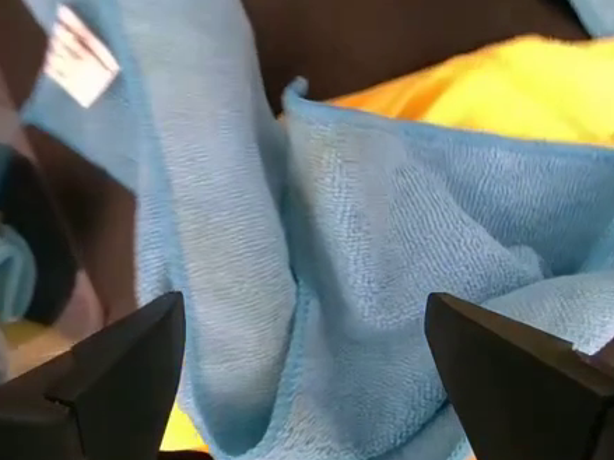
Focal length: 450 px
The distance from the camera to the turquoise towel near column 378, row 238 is fifteen centimetres.
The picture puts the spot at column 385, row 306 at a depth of sixteen centimetres.
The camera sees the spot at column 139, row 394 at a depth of seven centimetres.
